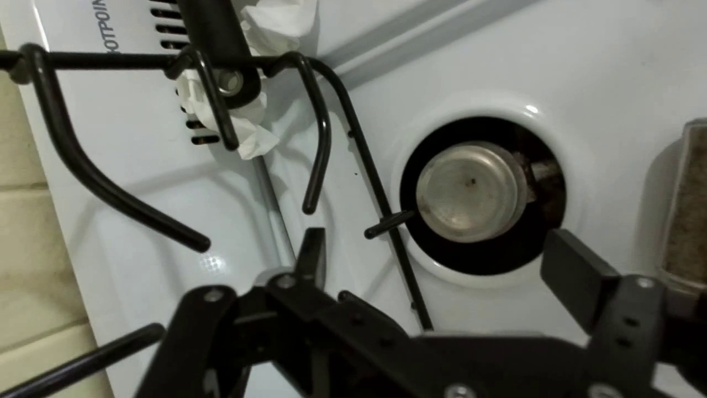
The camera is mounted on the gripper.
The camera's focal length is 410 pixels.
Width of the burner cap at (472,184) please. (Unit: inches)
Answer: 2.6in
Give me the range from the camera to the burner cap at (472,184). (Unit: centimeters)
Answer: 24.3cm
